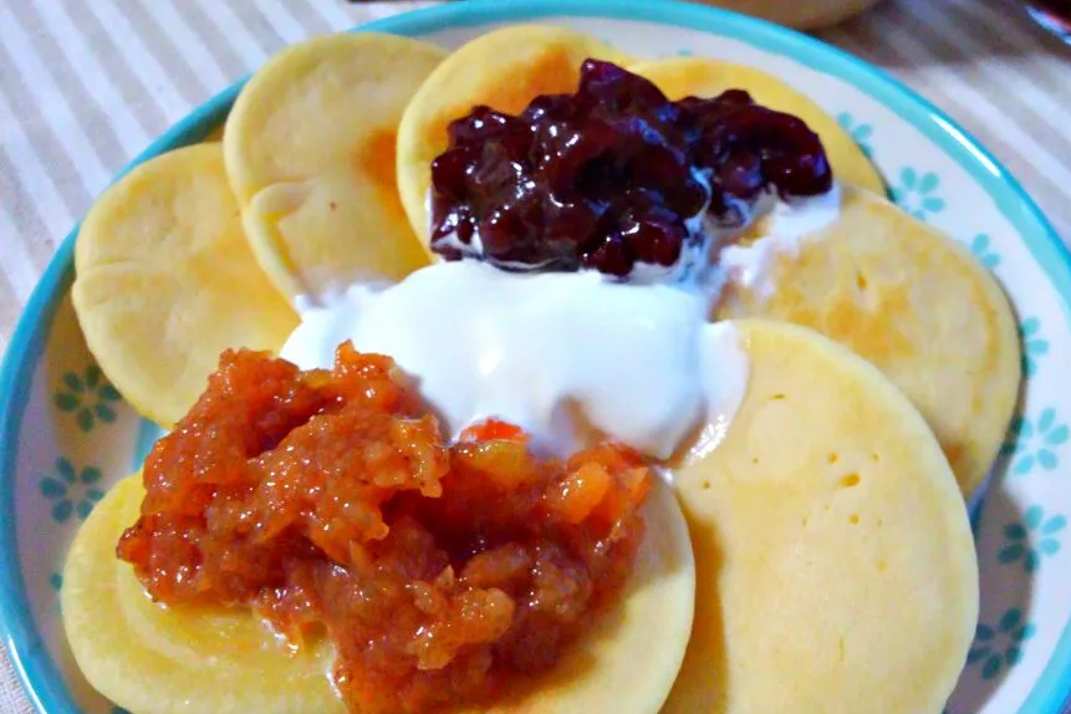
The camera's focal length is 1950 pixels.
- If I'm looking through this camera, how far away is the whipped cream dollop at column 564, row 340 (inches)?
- 12.9 in
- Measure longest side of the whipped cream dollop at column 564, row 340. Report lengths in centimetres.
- 7.7 cm
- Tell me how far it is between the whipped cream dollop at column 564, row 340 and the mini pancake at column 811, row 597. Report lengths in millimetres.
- 59 mm
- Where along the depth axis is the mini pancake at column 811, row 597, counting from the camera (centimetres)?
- 30.9 cm
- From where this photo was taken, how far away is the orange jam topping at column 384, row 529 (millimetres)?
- 296 mm
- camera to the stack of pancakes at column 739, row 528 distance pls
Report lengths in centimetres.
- 31.7 cm
